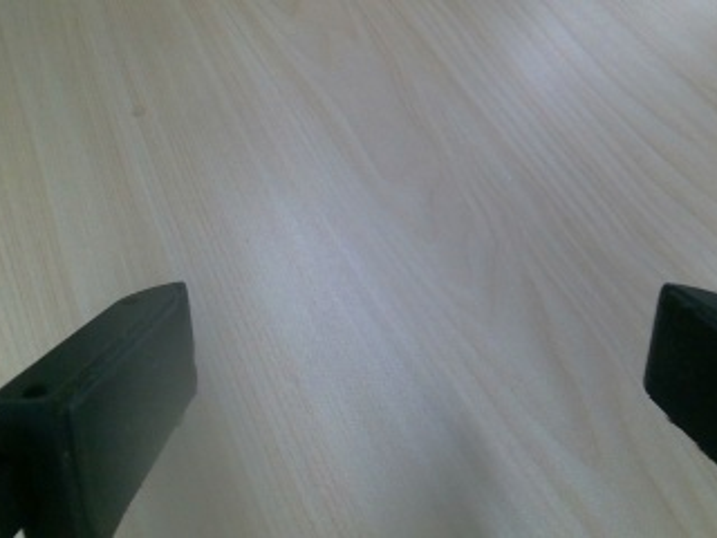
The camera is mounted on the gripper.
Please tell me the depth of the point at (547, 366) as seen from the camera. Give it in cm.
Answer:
Roughly 16.8 cm from the viewpoint.
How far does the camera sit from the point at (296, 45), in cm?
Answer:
The camera is 23.7 cm from the point at (296, 45).
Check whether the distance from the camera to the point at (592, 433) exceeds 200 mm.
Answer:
No.
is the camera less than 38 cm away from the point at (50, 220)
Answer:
Yes.
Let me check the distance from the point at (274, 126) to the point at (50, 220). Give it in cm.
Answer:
9.4 cm or so.
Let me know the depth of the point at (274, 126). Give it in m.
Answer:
Around 0.212 m.
